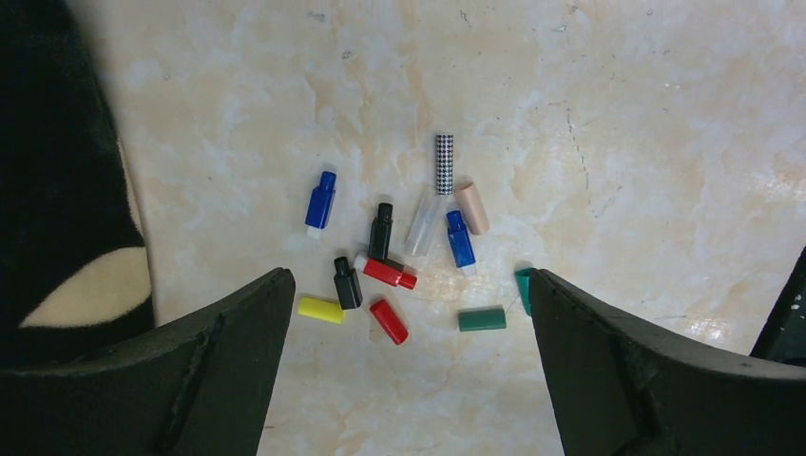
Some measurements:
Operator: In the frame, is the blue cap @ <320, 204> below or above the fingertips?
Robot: above
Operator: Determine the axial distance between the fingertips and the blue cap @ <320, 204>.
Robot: roughly 88 mm
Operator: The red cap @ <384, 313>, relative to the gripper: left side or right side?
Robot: left
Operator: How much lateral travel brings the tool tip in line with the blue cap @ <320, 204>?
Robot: 53 mm to the left
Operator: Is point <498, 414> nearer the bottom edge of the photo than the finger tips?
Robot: yes
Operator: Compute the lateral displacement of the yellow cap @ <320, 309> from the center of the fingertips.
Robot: 59 mm to the left
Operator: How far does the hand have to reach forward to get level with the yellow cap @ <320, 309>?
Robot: roughly 53 mm
